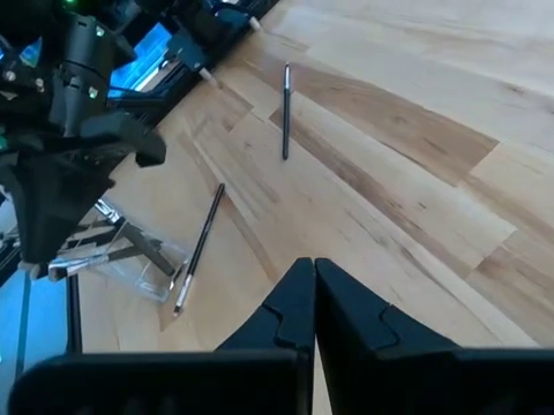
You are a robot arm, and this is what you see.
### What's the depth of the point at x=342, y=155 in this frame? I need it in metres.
0.326

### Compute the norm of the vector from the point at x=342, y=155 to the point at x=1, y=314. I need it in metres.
2.992

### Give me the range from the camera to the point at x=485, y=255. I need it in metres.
0.216

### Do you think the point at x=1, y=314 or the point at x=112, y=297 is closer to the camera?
point at x=112, y=297

